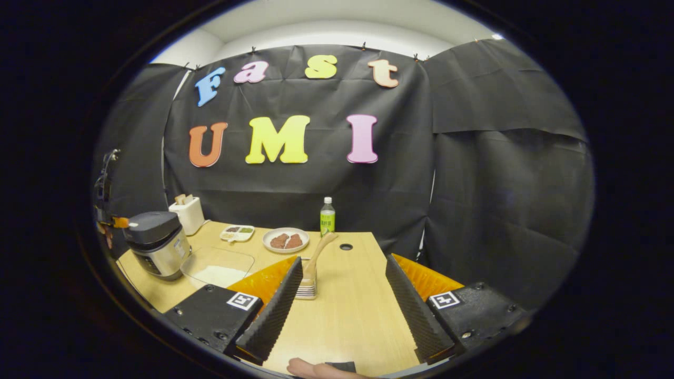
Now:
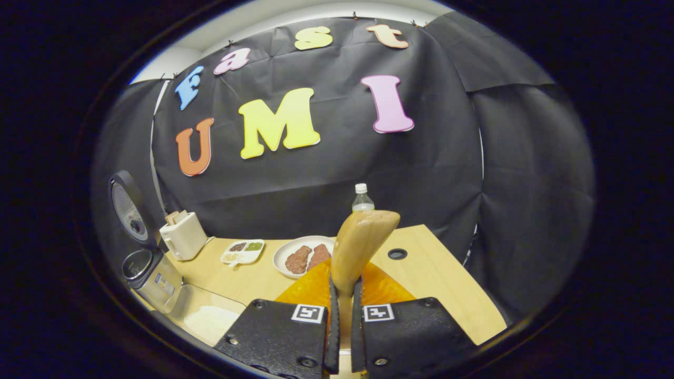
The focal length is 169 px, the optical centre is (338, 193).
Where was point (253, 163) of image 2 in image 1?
[254, 168]
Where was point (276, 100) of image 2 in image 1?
[280, 121]
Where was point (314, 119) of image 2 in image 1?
[305, 143]
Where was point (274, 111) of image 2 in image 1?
[277, 131]
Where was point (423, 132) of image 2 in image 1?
[386, 164]
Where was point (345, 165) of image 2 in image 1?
[321, 182]
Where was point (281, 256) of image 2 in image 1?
[267, 238]
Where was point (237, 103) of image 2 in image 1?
[249, 116]
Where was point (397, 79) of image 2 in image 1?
[375, 119]
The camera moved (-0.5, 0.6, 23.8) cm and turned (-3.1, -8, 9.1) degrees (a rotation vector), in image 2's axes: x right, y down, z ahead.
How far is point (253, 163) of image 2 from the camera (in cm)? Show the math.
In image 1: (254, 168)
Lens distortion: too large to triangulate
Depth by eye ≈ 60.8 cm
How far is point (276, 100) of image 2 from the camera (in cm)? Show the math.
In image 1: (280, 121)
Lens distortion: too large to triangulate
Depth by eye ≈ 55.6 cm
